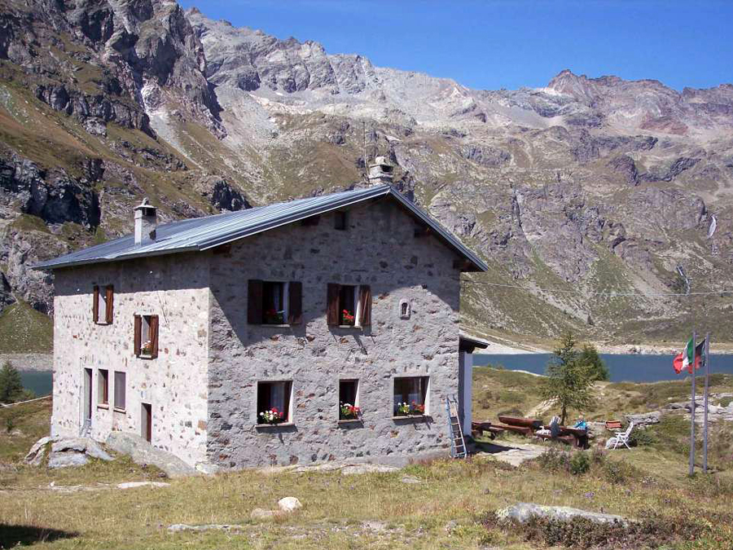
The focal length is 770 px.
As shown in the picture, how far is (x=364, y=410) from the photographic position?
2350cm

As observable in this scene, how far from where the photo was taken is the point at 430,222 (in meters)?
24.8

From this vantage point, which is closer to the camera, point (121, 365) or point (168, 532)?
point (168, 532)

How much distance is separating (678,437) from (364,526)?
23350 millimetres

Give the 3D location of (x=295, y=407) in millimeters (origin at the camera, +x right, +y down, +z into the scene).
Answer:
(-2038, 3774, 21984)

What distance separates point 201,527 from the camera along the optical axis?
13180 mm

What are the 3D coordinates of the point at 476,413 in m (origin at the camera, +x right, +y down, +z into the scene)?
(6.60, 8.35, 46.34)

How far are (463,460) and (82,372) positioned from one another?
45.4ft

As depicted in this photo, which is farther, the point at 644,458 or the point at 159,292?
the point at 644,458

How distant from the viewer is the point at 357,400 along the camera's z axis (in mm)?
23391

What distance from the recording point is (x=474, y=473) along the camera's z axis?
69.8ft

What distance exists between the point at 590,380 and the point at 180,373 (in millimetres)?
28137

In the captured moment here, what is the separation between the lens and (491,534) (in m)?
12.3

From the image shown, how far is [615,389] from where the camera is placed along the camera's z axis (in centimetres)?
5247

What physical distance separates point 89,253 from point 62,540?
1818cm

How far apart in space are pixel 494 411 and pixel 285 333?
28.6m

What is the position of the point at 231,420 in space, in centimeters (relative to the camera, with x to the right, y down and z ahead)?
(-362, 390, 2067)

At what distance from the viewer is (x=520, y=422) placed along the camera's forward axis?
108 feet

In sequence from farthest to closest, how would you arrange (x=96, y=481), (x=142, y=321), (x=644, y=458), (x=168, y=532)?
(x=644, y=458) → (x=142, y=321) → (x=96, y=481) → (x=168, y=532)

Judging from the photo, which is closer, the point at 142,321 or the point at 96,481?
the point at 96,481

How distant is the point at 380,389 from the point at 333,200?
19.9 feet

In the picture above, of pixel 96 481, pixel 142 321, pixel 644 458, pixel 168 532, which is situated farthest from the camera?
pixel 644 458

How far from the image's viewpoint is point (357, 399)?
23.4m
